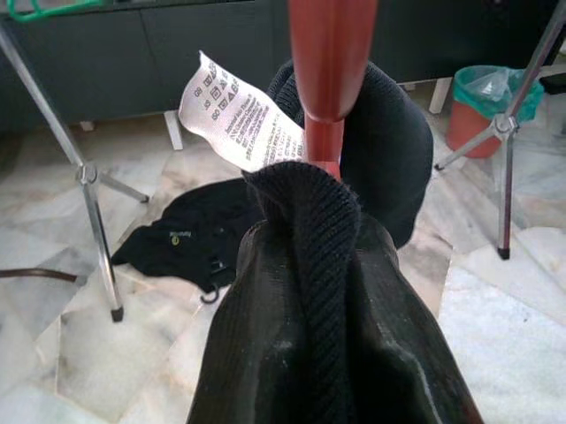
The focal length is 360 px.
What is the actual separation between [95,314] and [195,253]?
285 mm

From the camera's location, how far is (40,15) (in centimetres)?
53.5

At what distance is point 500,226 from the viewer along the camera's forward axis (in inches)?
38.81

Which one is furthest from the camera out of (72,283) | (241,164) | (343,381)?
(72,283)

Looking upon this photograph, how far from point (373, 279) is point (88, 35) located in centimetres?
115.7

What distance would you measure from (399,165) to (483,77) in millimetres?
1423

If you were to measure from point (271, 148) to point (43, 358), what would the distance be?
3.231ft

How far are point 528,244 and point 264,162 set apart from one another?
1.161 metres

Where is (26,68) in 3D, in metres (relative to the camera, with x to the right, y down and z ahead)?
(-0.471, -0.259, 0.646)

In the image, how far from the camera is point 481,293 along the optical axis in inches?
35.81

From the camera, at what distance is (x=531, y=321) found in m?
0.858

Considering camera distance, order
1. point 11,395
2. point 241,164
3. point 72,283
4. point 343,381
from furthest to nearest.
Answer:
point 72,283, point 11,395, point 241,164, point 343,381

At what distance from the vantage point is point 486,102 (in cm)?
112.1

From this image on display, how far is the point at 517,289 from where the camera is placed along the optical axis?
0.919m

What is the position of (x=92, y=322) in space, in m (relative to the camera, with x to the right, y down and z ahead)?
(-0.478, 0.275, 0.879)

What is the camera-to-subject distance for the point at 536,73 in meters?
0.844

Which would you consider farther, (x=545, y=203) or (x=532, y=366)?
(x=545, y=203)

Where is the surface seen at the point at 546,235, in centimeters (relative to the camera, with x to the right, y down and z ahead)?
(75.9, 7.0, 103.9)

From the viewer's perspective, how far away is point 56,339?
85.3cm

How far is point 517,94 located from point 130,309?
3.644ft

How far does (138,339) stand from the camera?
2.783 feet

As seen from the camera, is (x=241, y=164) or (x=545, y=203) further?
(x=545, y=203)
